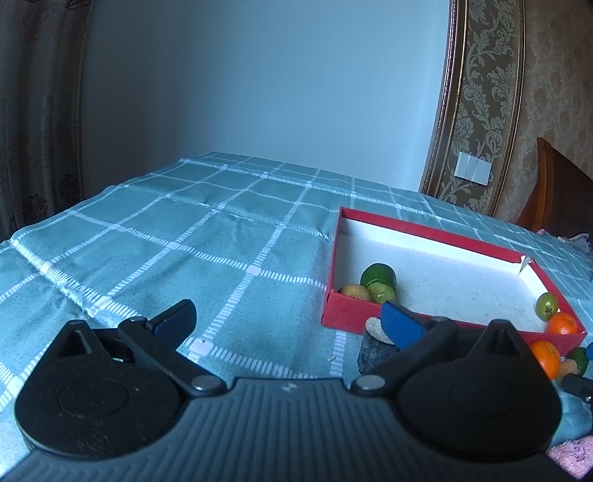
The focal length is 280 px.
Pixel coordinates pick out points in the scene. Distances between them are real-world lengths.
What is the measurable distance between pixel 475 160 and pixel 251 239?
916 millimetres

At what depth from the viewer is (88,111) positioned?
27.86 inches

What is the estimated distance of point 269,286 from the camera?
24.5 cm

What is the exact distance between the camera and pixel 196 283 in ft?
0.748

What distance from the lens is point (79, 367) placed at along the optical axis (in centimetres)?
5.2

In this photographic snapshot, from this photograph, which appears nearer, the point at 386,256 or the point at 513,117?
the point at 386,256

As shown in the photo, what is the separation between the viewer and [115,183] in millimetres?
850

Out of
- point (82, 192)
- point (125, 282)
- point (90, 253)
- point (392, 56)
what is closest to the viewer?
point (125, 282)

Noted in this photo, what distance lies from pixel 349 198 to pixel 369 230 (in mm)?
178

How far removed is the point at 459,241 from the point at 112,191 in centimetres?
52.6

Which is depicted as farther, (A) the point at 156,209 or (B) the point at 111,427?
(A) the point at 156,209

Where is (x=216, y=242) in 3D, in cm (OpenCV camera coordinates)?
(-8.7, 0.1, 29.6)

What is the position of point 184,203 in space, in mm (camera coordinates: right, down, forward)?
(-156, -52, 367)

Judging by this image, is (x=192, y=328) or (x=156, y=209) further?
(x=156, y=209)

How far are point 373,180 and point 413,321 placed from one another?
2.889 feet

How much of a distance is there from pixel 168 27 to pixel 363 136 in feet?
2.479

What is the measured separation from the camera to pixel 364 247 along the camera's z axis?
33.7 cm

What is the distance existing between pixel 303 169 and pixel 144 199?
1.356ft

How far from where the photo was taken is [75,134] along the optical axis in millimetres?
713

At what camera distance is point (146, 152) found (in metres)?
0.825

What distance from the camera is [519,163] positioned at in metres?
0.906

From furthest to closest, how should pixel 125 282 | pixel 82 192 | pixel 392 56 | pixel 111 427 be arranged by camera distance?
pixel 82 192
pixel 392 56
pixel 125 282
pixel 111 427

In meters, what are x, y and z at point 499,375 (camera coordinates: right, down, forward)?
(0.054, 0.036, 0.053)
